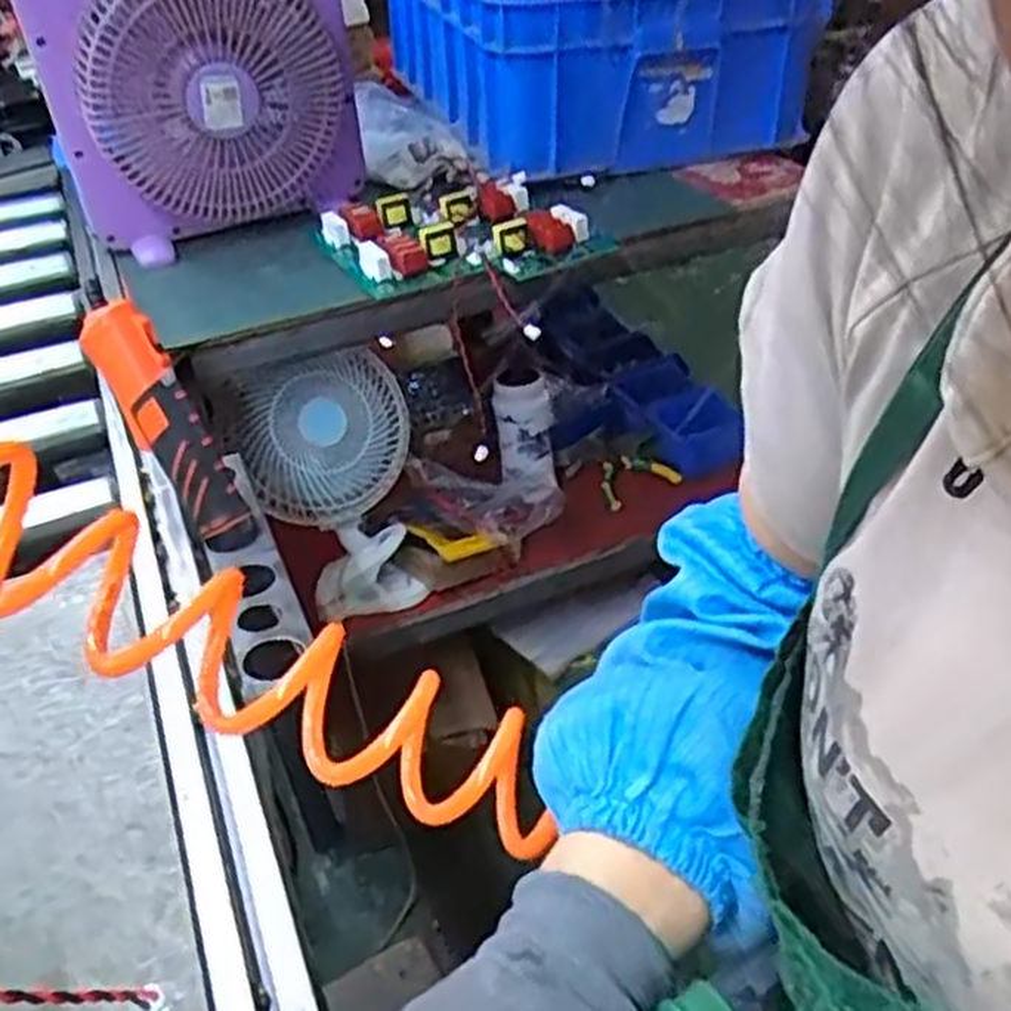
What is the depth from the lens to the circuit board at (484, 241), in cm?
103.7
